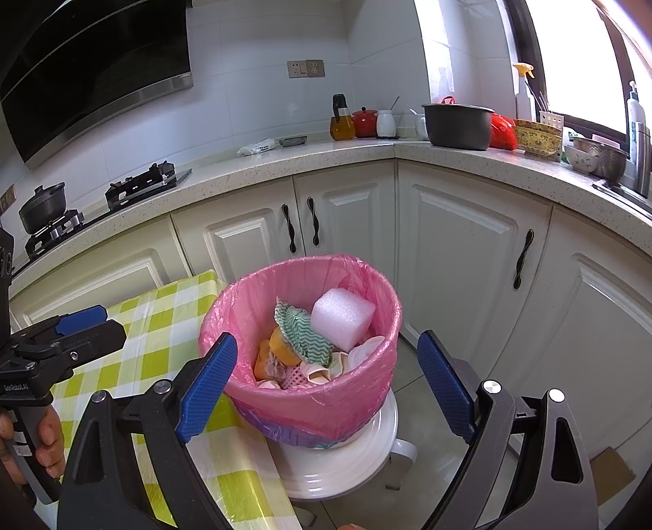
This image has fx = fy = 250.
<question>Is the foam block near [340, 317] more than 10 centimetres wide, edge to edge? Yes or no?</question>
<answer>No</answer>
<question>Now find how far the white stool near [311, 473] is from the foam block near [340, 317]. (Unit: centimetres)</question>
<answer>About 24.8 centimetres</answer>
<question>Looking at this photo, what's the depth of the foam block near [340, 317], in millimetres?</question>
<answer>About 313 millimetres</answer>
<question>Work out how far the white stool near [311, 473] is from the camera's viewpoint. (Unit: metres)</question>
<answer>About 0.281 metres</answer>
